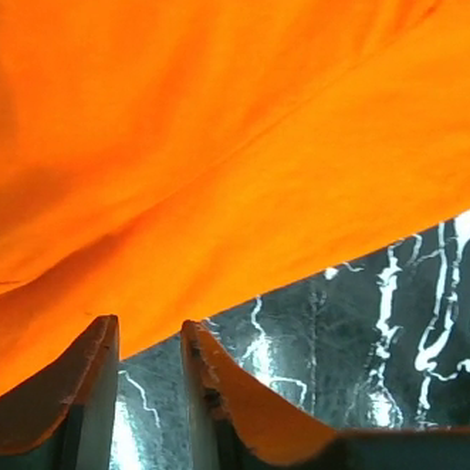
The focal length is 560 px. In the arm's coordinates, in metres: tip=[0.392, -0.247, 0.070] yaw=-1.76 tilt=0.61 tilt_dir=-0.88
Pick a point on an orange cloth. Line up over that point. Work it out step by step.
Orange cloth: pixel (17, 128)
Where the gripper would land: (102, 276)
Offset right in the image ~ -0.023 m
Offset up in the image ~ 0.050 m
Image right, in the arm's axes = (cos(yaw), sin(yaw)) = (cos(-1.76), sin(-1.76)) = (-0.188, -0.982)
Image up, in the arm's axes = (-sin(yaw), cos(yaw)) = (0.982, -0.188)
Move = offset right * image right + offset up * image up = -0.023 * (-0.188, -0.982) + 0.050 * (0.982, -0.188) = (0.053, 0.013) m
Goal = tip + move = (0.392, -0.247) + (0.053, 0.013) = (0.445, -0.234) m
Length of the move = sqrt(0.053**2 + 0.013**2) = 0.055 m
Lined up before the move (within 0.02 m)? 0.055 >= 0.02, so no
